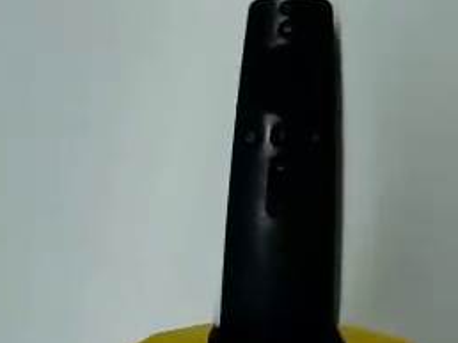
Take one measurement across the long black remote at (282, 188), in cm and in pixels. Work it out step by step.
Actual size ~ 3.7 cm
Edges: (230, 185), (340, 192)
Size in pixels = sqrt((340 - 230)**2 + (192 - 185)**2) = 110 px
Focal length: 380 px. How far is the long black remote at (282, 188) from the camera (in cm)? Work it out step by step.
Depth = focal length * actual size / size in pixels = 380 * 3.7 / 110 = 12.8 cm
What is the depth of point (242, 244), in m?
0.118
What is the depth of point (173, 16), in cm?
17.3
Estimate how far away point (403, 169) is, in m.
0.144
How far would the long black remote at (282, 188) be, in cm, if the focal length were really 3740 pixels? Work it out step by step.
Depth = focal length * actual size / size in pixels = 3740 * 3.7 / 110 = 125.8 cm
